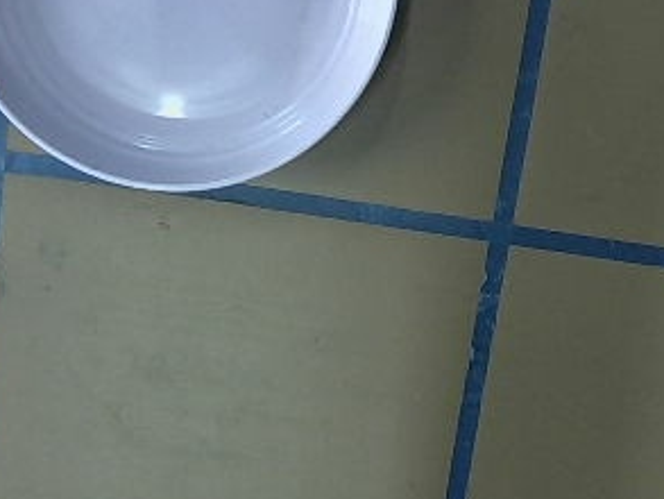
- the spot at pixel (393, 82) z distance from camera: 19.1 inches.
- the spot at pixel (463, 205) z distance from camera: 19.4 inches.
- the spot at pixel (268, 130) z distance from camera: 19.0 inches.
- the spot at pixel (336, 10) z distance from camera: 18.8 inches.
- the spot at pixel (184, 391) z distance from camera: 20.3 inches.
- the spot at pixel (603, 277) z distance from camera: 19.5 inches.
